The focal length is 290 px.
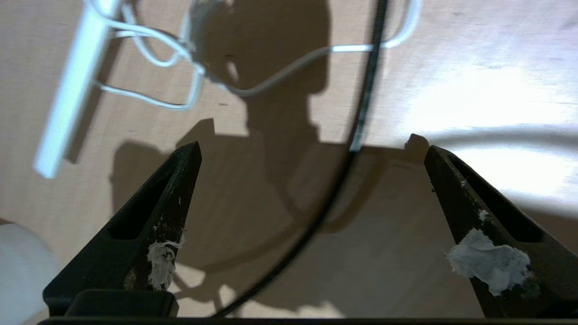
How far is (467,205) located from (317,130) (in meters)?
0.086

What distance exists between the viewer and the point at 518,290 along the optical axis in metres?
0.069

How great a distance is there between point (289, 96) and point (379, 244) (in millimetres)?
97

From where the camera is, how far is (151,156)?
19.4 cm

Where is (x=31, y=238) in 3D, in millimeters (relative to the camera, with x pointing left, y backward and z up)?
(219, -247, -62)

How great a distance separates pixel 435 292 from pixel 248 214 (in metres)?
0.117

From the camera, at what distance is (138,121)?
0.190m

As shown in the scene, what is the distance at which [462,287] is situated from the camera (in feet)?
0.516

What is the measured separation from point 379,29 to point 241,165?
0.104 meters

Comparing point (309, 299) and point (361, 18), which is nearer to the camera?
point (361, 18)

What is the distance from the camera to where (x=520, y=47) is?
12.6 centimetres

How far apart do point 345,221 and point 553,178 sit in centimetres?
10.1

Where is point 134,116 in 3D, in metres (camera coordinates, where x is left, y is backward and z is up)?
(0.101, -0.190, 0.033)

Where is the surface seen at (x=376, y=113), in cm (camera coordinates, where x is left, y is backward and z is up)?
(-4.5, -14.9, 2.7)

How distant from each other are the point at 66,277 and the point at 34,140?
22.0 centimetres

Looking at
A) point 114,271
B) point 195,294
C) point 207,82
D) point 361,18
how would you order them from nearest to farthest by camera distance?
point 114,271, point 361,18, point 207,82, point 195,294

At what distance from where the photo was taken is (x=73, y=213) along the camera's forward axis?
22.9cm

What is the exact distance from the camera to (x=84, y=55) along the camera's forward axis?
0.577 ft

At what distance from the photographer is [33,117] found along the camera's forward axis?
21.7 cm

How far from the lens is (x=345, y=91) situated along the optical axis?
15.0 centimetres

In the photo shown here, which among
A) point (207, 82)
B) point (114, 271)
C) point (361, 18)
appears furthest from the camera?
point (207, 82)

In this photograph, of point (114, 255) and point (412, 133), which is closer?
point (114, 255)

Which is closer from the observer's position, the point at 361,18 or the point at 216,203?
the point at 361,18
